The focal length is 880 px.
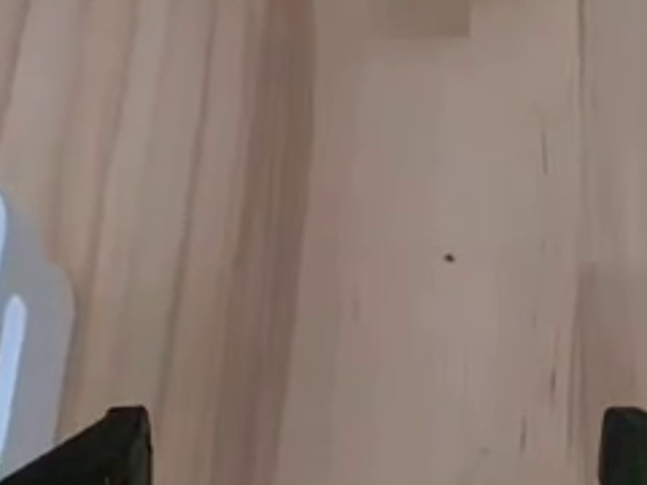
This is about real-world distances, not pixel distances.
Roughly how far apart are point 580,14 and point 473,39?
47 millimetres

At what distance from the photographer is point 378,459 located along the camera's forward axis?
1.074ft

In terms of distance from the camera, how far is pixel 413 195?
364mm

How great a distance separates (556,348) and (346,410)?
0.08m

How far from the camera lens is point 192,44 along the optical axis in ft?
1.33

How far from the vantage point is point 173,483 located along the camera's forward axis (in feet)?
1.09

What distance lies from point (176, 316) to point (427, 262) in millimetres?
105

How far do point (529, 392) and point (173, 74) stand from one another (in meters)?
0.21

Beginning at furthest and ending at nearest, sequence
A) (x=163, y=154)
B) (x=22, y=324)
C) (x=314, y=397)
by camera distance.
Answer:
(x=163, y=154) > (x=314, y=397) > (x=22, y=324)

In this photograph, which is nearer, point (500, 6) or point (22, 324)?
point (22, 324)

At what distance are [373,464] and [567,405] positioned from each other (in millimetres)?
76

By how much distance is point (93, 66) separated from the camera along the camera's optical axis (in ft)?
1.33

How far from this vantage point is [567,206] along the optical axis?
0.35m

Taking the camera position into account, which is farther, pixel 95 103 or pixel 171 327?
pixel 95 103

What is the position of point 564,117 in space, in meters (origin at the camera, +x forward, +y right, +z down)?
(0.368, 0.100, -0.051)

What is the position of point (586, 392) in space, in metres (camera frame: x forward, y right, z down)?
(0.327, 0.099, 0.057)

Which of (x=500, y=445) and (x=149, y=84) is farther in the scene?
(x=149, y=84)

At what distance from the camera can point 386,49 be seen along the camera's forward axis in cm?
39.0

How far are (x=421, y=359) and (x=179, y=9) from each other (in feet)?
0.66

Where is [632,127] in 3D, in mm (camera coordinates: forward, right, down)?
(362, 126, -46)

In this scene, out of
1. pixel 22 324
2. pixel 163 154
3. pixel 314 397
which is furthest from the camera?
pixel 163 154

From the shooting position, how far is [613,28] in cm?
38.0

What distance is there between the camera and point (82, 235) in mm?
377
